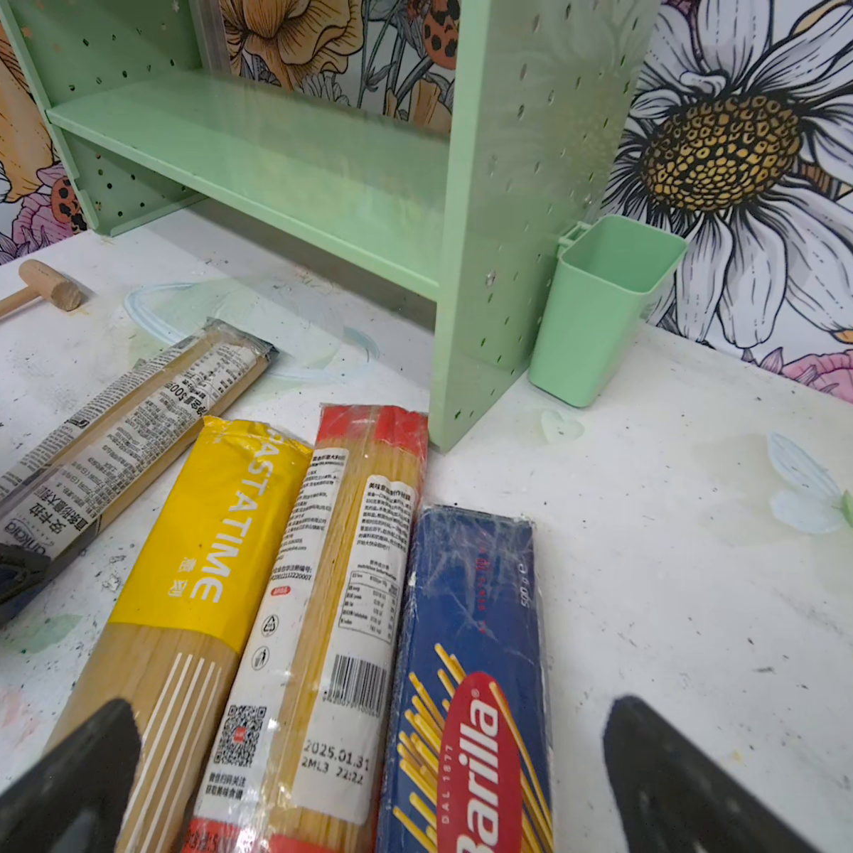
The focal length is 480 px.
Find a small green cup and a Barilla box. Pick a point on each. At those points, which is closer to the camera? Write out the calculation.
Small green cup: at (615, 256), depth ~ 36.2 cm
Barilla box: at (468, 762), depth ~ 19.3 cm
Compare the depths: 19.3 < 36.2
Closer to the camera: Barilla box
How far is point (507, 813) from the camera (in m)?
0.182
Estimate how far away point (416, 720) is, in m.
0.209
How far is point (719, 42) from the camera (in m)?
0.342
